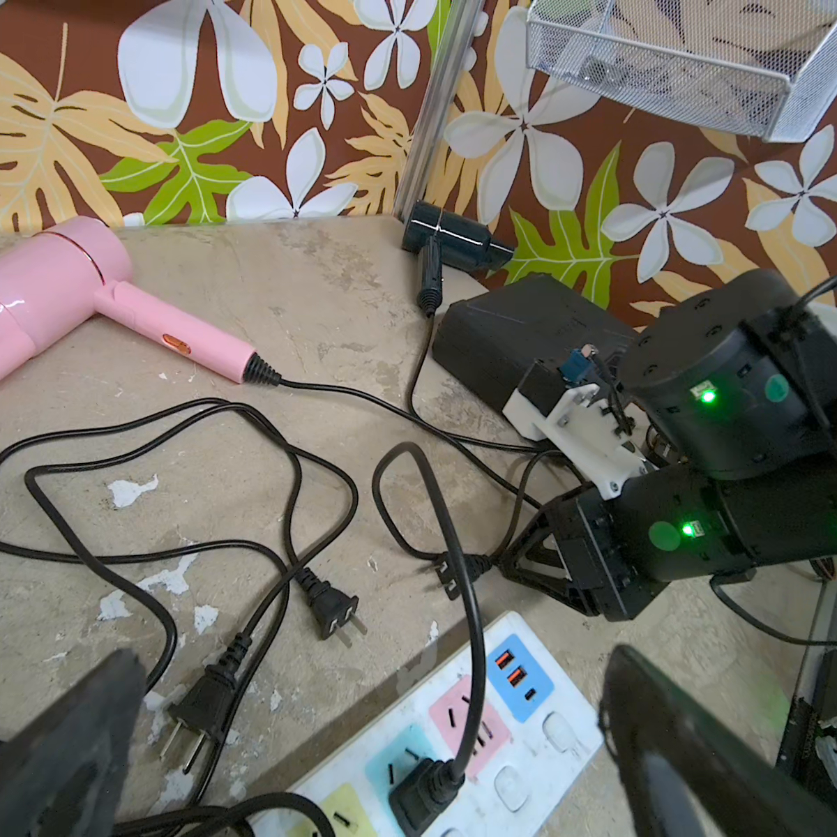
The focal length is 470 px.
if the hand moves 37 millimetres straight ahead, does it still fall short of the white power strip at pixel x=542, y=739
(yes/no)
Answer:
yes
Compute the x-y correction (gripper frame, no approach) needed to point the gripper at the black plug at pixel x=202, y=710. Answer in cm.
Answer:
left: 8.4 / down: 13.4
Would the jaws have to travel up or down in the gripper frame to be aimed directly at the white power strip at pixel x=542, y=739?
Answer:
down
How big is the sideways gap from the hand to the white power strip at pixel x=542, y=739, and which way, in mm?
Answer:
right: 88
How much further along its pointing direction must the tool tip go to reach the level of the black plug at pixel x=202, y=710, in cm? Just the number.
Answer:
7.8
